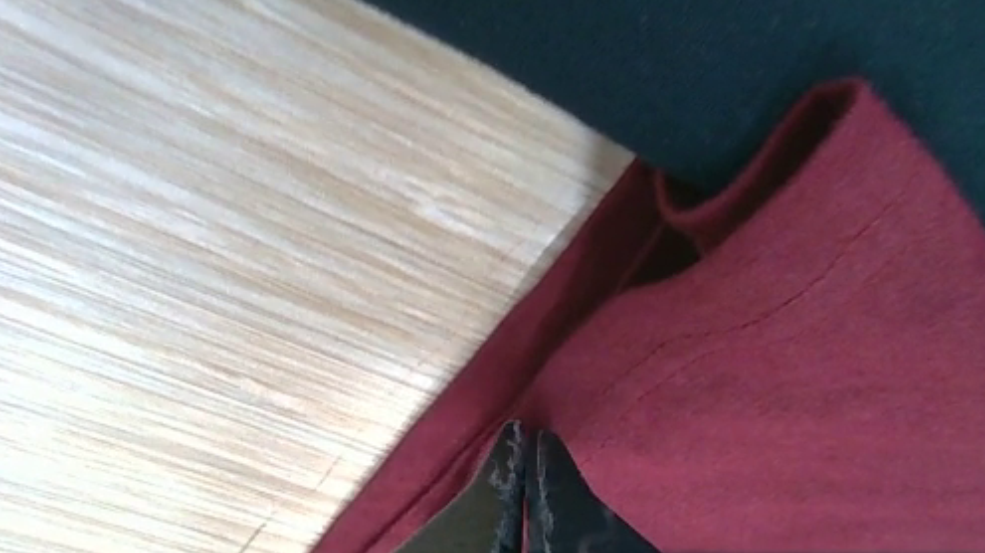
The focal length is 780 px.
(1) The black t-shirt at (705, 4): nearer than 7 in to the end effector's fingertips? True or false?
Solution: true
